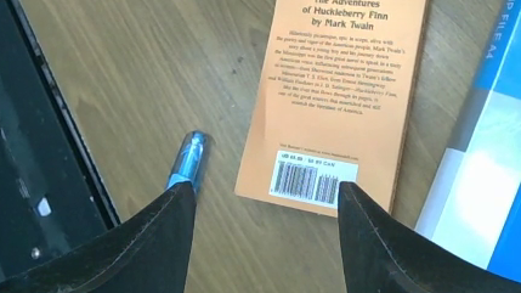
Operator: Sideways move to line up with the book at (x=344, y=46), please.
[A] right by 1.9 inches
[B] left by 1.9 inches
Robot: A
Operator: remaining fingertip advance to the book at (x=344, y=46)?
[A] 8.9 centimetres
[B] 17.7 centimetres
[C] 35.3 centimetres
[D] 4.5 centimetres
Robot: B
